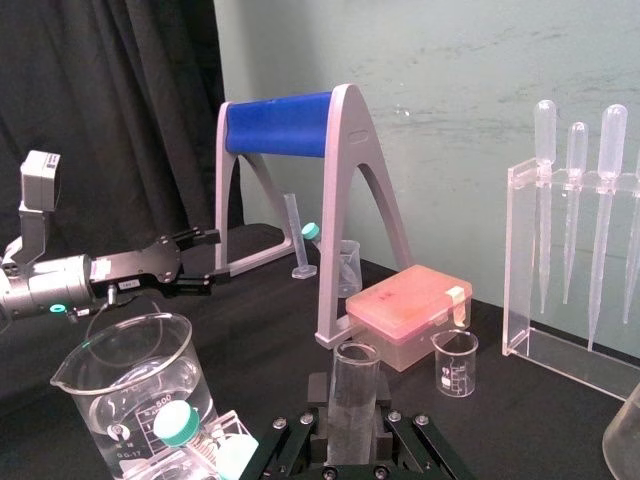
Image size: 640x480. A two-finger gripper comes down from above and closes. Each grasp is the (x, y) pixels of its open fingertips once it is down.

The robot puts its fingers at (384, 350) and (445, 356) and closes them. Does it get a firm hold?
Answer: No

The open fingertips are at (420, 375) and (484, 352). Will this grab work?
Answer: Yes

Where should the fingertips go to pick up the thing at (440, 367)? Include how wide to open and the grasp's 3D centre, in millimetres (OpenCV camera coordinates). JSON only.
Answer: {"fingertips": [[422, 364], [490, 367]], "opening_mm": 60, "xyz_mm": [122, 111, 364]}

